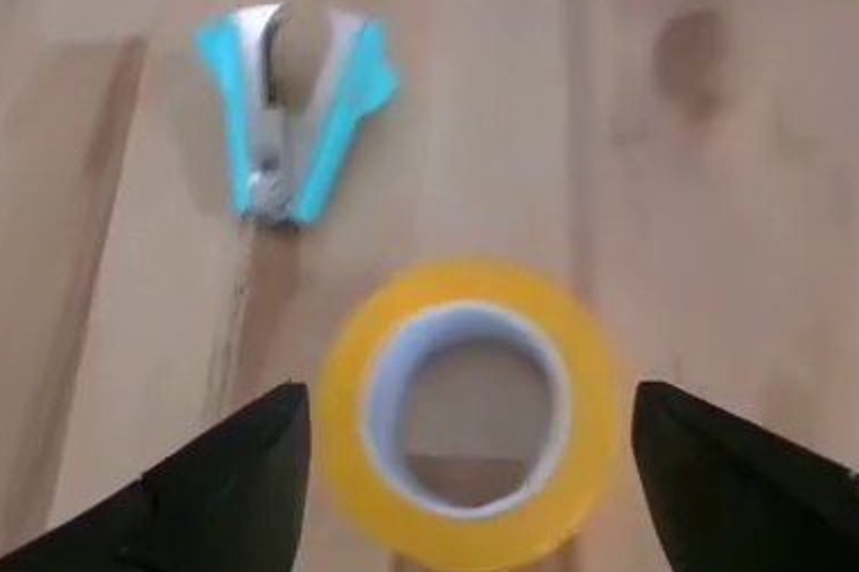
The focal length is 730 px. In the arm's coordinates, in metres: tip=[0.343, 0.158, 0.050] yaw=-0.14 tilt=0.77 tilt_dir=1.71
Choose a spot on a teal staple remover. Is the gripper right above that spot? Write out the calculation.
Teal staple remover: pixel (331, 132)
Going straight down, the gripper lands at: (531, 462)
Error right in the image ≈ -0.045 m
Error up in the image ≈ 0.082 m
Image right, in the arm's axes = (cos(yaw), sin(yaw)) = (cos(-0.14), sin(-0.14)) = (0.990, -0.140)
Image up, in the arm's axes = (-sin(yaw), cos(yaw)) = (0.140, 0.990)
Move = error right * image right + error up * image up = -0.045 * (0.990, -0.140) + 0.082 * (0.140, 0.990) = (-0.033, 0.087) m
Goal = tip + move = (0.343, 0.158) + (-0.033, 0.087) = (0.310, 0.245) m
Distance to move = sqrt((-0.033)^2 + 0.087^2) = 0.093 m
Lined up (within 0.02 m)? 0.093 >= 0.02, so no
